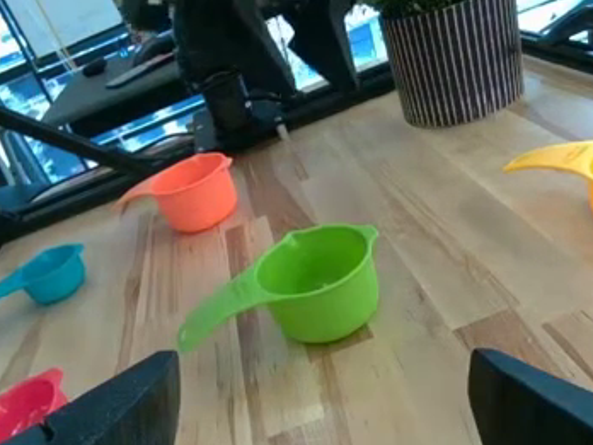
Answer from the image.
Suppose the green cup at <299, 295> leans over sideways onto the orange cup at <193, 191>. Which side of the green cup at <299, 295> should be propped, left or right, camera's view?
left

When painting this scene from back to front, would the orange cup at <193, 191> be painted after the handle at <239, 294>?
no

Sweeping your eyes right to left across the picture, which one do you see second, the orange cup at <193, 191> or the green cup at <299, 295>?
the orange cup

If someone viewed this photo upside down, would the orange cup at <193, 191> look higher than the handle to them?
no

